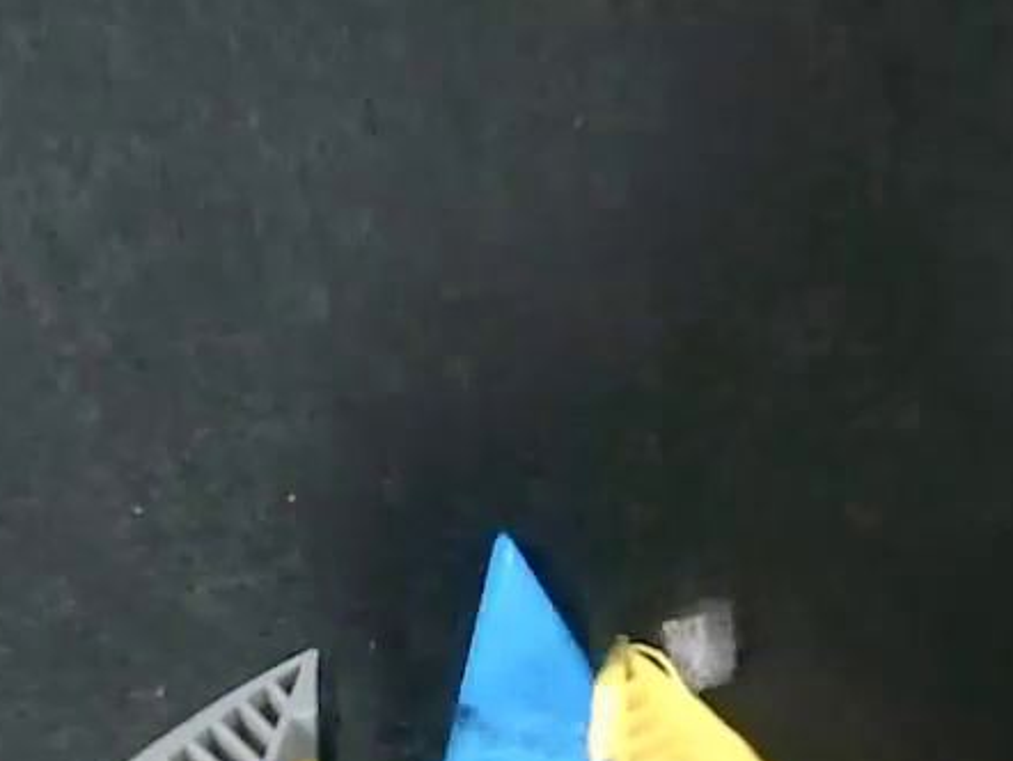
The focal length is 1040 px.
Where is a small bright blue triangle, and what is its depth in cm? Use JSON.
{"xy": [509, 718], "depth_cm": 12.0}
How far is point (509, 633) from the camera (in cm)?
11.9
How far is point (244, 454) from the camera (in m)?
0.119
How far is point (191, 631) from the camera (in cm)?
12.2
